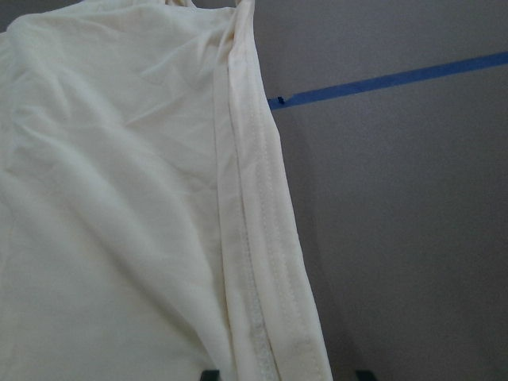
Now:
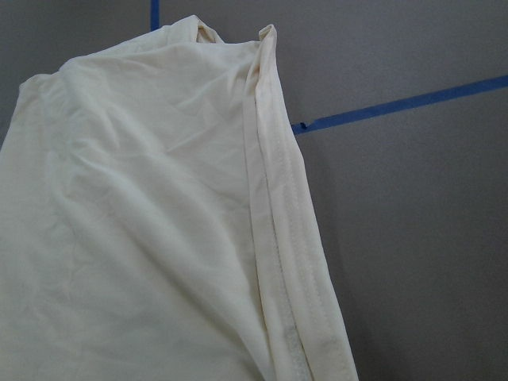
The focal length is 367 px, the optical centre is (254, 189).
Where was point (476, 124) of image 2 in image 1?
[469, 103]
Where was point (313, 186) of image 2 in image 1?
[289, 167]
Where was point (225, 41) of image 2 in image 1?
[197, 6]
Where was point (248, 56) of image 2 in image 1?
[222, 23]
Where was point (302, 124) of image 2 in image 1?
[279, 98]
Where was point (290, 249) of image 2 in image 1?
[261, 236]
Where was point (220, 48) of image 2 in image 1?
[191, 11]
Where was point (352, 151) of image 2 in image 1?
[333, 129]
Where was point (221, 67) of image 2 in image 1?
[191, 32]
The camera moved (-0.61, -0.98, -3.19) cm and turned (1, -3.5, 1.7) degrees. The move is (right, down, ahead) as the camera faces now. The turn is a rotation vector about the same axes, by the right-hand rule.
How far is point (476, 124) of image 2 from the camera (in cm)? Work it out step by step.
Match in image 1: (469, 103)
Lens distortion: small
Without the rotation = (469, 103) rotated by (-1, 3.5, -1.7) degrees = (497, 100)
Disparity in y = 100 - 124 = -24 px
Pixels from centre = 100 - 189 = -89 px
Depth = (focal length × move down - pixels from centre × move ahead) / disparity = (367 × (-0.98) - (-89) × (-3.19)) / (-24) = (-359.66 - 283.91) / (-24) = -643.57 / (-24) = 26.8 cm
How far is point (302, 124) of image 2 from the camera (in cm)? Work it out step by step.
Match in image 1: (279, 98)
Lens distortion: small
Without the rotation = (279, 98) rotated by (-1, 3.5, -1.7) degrees = (299, 103)
Disparity in y = 103 - 124 = -21 px
Pixels from centre = 103 - 189 = -86 px
Depth = (focal length × move down - pixels from centre × move ahead) / disparity = (367 × (-0.98) - (-86) × (-3.19)) / (-21) = (-359.66 - 274.34) / (-21) = -634 / (-21) = 30.2 cm
